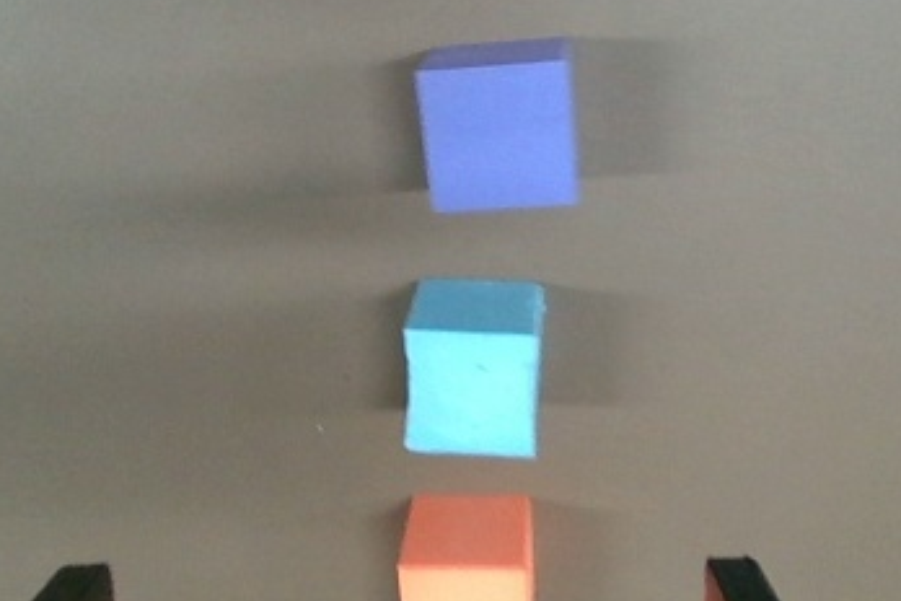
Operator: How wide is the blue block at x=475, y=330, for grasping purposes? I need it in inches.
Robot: 2.3 inches
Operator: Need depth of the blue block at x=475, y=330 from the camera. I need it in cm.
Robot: 44.4 centimetres
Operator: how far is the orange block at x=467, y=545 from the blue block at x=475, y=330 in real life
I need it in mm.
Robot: 124 millimetres
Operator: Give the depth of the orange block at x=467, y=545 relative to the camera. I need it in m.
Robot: 0.496 metres
